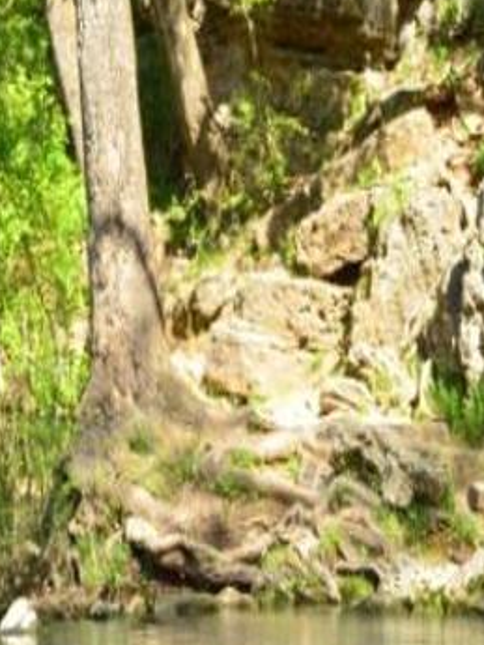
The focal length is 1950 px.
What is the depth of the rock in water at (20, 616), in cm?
1399.2
